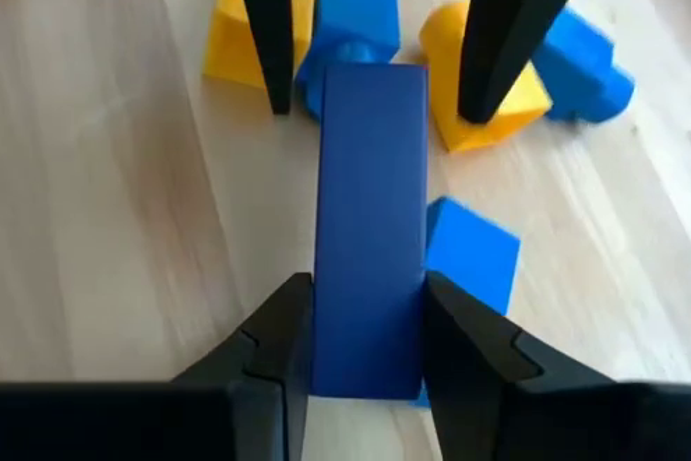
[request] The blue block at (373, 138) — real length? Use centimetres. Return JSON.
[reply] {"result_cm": 7.4}
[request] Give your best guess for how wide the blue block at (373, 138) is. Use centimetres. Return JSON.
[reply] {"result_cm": 2.4}
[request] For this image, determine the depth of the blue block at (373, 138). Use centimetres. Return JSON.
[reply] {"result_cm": 10.3}
